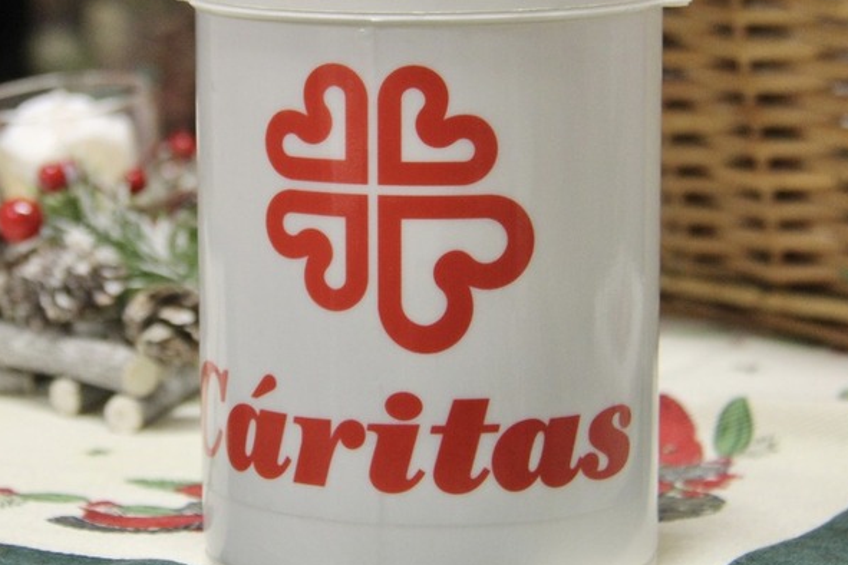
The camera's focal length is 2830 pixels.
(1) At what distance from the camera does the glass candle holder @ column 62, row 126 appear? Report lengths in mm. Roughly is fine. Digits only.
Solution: 855
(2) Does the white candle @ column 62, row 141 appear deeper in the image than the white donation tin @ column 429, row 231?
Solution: yep
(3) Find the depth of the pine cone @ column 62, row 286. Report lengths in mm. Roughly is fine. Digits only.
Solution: 786
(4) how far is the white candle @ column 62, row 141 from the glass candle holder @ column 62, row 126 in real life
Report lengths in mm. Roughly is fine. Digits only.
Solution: 5
